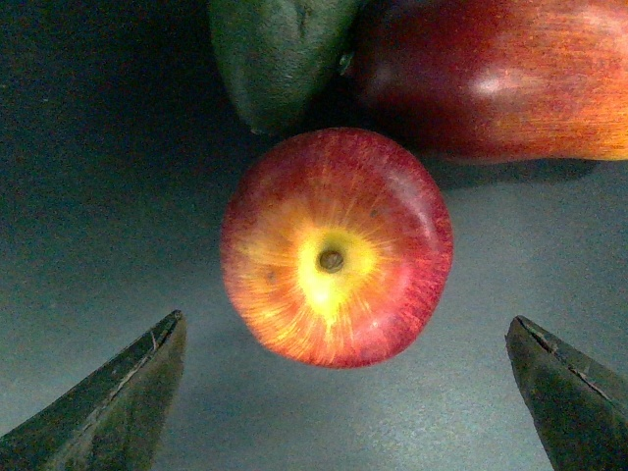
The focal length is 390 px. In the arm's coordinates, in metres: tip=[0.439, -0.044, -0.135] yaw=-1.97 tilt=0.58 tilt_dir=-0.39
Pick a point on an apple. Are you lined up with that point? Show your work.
Apple: at (336, 248)
Where the gripper would land: (341, 321)
Error right in the image ≈ -0.001 m
Error up in the image ≈ 0.020 m
Image right, in the arm's axes = (cos(yaw), sin(yaw)) = (cos(-1.97), sin(-1.97)) = (-0.389, -0.921)
Image up, in the arm's axes = (-sin(yaw), cos(yaw)) = (0.921, -0.389)
Move = error right × image right + error up × image up = -0.001 × (-0.389, -0.921) + 0.020 × (0.921, -0.389) = (0.019, -0.007) m
New position = tip + move = (0.439, -0.044) + (0.019, -0.007) = (0.458, -0.051) m
Distance to move = √(0.019² + (-0.007)²) = 0.02025 m
Lined up (within 0.02 m)? 0.02025 ≥ 0.02, so no
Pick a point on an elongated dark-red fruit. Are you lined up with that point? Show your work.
Elongated dark-red fruit: at (500, 79)
Where the gripper would land: (341, 321)
Error right in the image ≈ 0.047 m
Error up in the image ≈ 0.072 m
Image right, in the arm's axes = (cos(yaw), sin(yaw)) = (cos(-1.97), sin(-1.97)) = (-0.389, -0.921)
Image up, in the arm's axes = (-sin(yaw), cos(yaw)) = (0.921, -0.389)
Move = error right × image right + error up × image up = 0.047 × (-0.389, -0.921) + 0.072 × (0.921, -0.389) = (0.048, -0.071) m
New position = tip + move = (0.439, -0.044) + (0.048, -0.071) = (0.487, -0.115) m
Distance to move = √(0.048² + (-0.071)²) = 0.086 m
Lined up (within 0.02 m)? 0.086 ≥ 0.02, so no
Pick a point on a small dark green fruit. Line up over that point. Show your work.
Small dark green fruit: at (280, 59)
Where the gripper would land: (341, 321)
Error right in the image ≈ -0.020 m
Error up in the image ≈ 0.082 m
Image right, in the arm's axes = (cos(yaw), sin(yaw)) = (cos(-1.97), sin(-1.97)) = (-0.389, -0.921)
Image up, in the arm's axes = (-sin(yaw), cos(yaw)) = (0.921, -0.389)
Move = error right × image right + error up × image up = -0.020 × (-0.389, -0.921) + 0.082 × (0.921, -0.389) = (0.083, -0.013) m
New position = tip + move = (0.439, -0.044) + (0.083, -0.013) = (0.522, -0.057) m
Distance to move = √(0.083² + (-0.013)²) = 0.084 m
Lined up before moving (within 0.02 m)? 0.084 ≥ 0.02, so no
